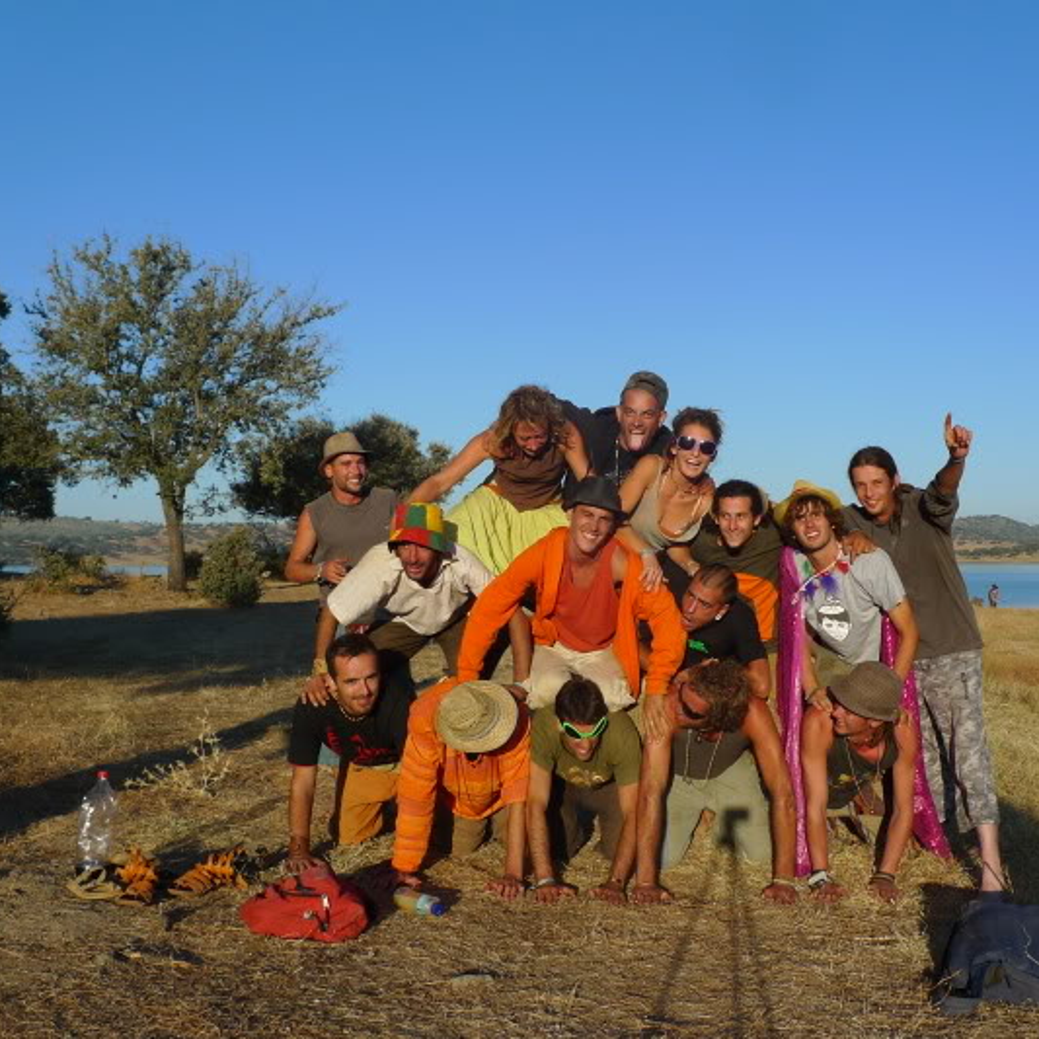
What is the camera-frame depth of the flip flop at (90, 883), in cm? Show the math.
Opposite edges: (66, 889), (120, 885)
True span parallel to the image plane ≈ 25.5 cm
Apparent span = √((120 - 66)² + (889 - 885)²) = 54 px
Focal length ≈ 1190 px
Depth = focal length × true span / apparent span = 1190 × 25.5 / 54 = 561.9 cm
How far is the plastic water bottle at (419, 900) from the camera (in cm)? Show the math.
Opposite edges: (392, 896), (446, 909)
True span parallel to the image plane ≈ 26.8 cm
Apparent span = √((446 - 392)² + (909 - 896)²) = 56 px
Depth = focal length × true span / apparent span = 1190 × 26.8 / 56 = 569.5 cm
